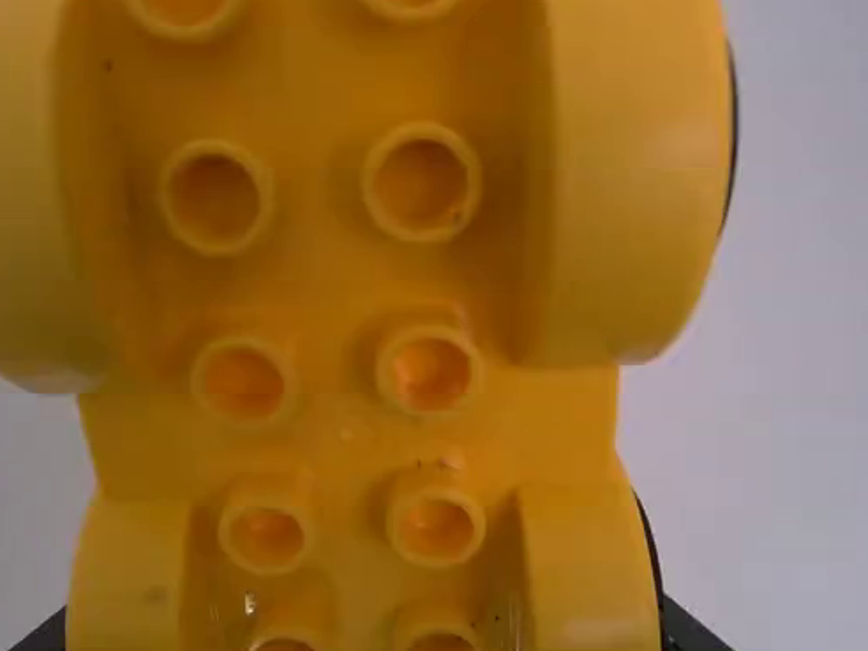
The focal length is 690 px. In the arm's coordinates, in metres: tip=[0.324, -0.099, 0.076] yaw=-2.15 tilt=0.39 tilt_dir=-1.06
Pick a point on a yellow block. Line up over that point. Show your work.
Yellow block: pixel (334, 194)
Where the gripper would land: (366, 593)
Gap right in the image ≈ -0.007 m
Gap up in the image ≈ 0.051 m
Image right, in the arm's axes = (cos(yaw), sin(yaw)) = (cos(-2.15), sin(-2.15)) = (-0.547, -0.837)
Image up, in the arm's axes = (-sin(yaw), cos(yaw)) = (0.837, -0.547)
Move = gap right × image right + gap up × image up = -0.007 × (-0.547, -0.837) + 0.051 × (0.837, -0.547) = (0.047, -0.022) m
Goal = tip + move = (0.324, -0.099) + (0.047, -0.022) = (0.371, -0.121) m
Length of the move = √(0.047² + (-0.022)²) = 0.052 m
Lined up before the move (within 0.02 m)? 0.052 ≥ 0.02, so no
